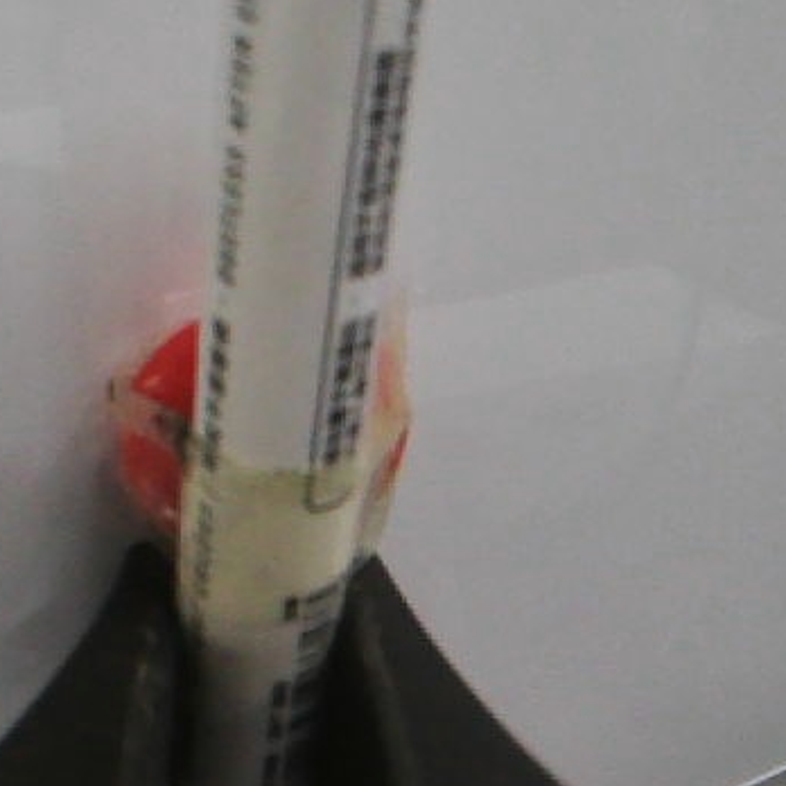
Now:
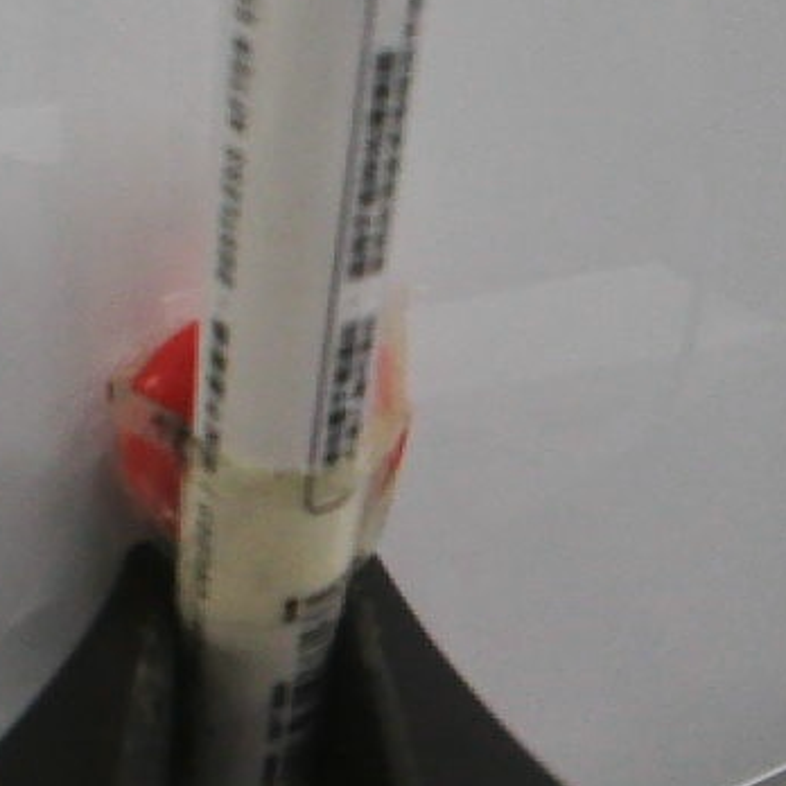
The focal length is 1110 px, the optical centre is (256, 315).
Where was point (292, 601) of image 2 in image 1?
moved
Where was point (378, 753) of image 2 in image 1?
on the gripper
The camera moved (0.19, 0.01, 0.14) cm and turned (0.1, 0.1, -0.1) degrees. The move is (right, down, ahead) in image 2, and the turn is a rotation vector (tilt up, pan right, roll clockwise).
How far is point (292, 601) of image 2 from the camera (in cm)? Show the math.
Match in image 1: it moved, so can't triangulate
Depth by eye ≈ 10.7 cm
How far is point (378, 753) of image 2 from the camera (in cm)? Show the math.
Match in image 1: it moves with the camera, so can't triangulate
Depth by eye ≈ 8.0 cm
